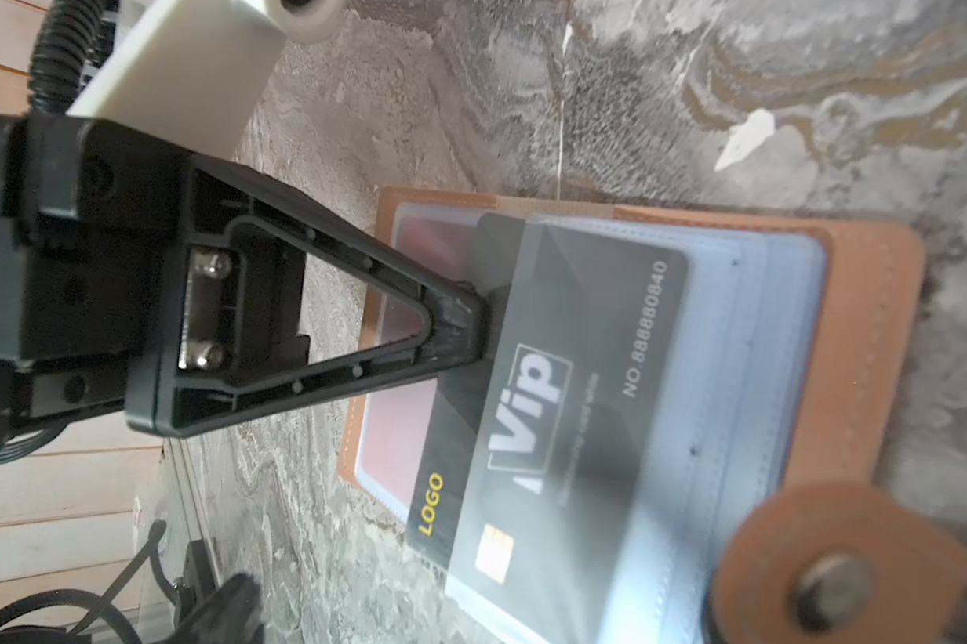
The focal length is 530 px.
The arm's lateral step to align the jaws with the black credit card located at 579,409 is 0.8 inches to the right.
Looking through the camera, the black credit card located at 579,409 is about 4.6 inches away.
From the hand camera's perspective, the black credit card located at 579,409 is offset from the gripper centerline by 0.6 inches up.
